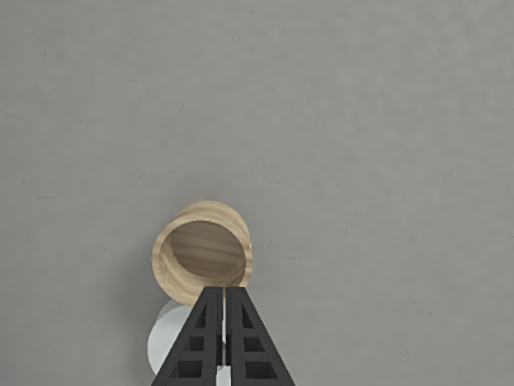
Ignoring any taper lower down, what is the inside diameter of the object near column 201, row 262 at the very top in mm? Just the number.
46
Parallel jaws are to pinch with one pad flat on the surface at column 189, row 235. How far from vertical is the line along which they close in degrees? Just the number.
0
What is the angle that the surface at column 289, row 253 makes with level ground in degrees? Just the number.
0
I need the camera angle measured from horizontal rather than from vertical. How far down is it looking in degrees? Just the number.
79
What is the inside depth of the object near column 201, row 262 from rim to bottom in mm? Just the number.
32
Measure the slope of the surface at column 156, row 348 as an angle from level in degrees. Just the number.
0
